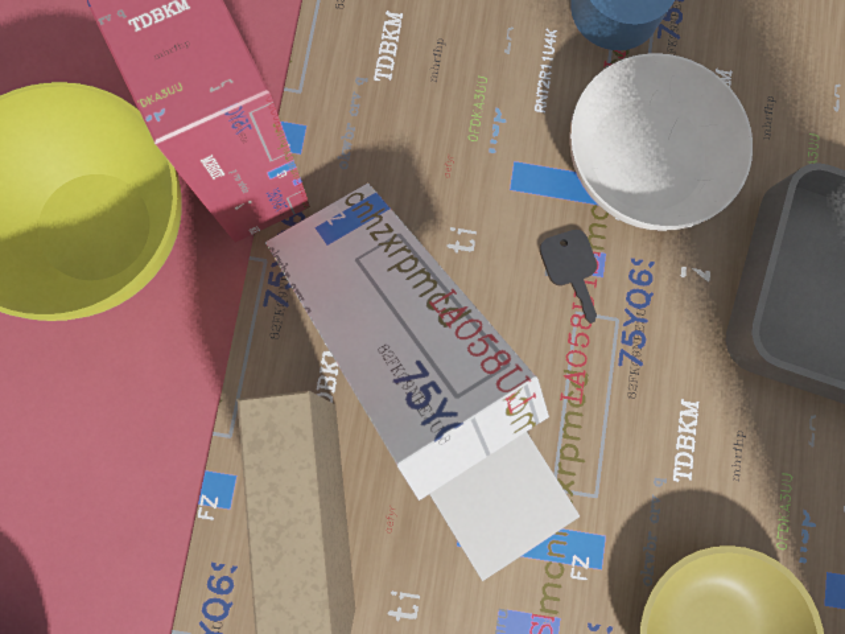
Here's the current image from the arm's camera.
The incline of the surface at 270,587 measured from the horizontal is 0°.
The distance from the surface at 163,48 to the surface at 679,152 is 25.4 centimeters.
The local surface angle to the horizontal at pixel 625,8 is 0°.
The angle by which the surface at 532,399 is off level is 54°.
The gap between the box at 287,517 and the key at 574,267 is 12.3 centimeters.
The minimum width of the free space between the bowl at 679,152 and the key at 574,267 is 1.6 centimeters.
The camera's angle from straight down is 9°.
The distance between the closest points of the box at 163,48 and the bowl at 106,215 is 0.5 centimeters.
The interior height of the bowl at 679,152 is 2.0 centimeters.
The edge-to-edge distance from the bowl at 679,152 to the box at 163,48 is 12.9 centimeters.
